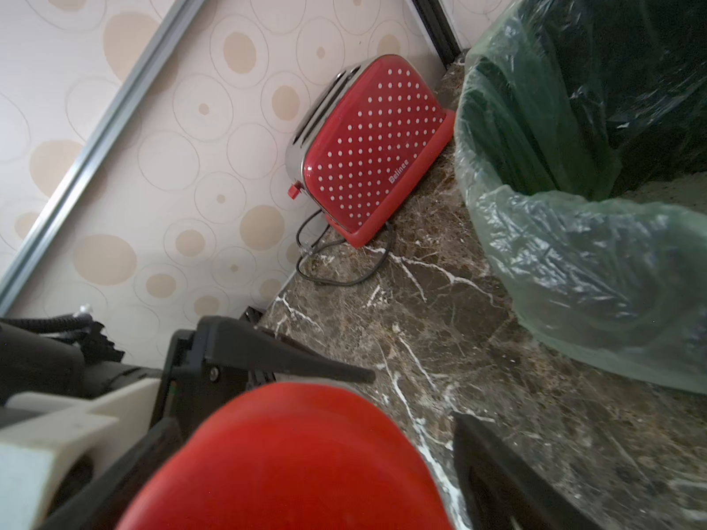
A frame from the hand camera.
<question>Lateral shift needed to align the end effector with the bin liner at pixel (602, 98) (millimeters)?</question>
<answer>Right: 212mm</answer>
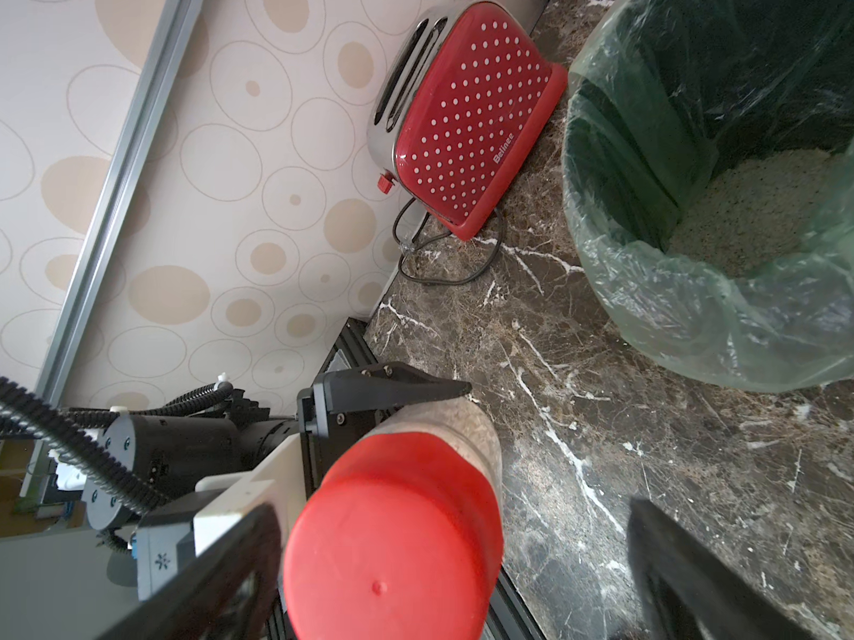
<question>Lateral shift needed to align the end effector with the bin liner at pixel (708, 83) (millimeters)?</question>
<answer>Right: 188mm</answer>
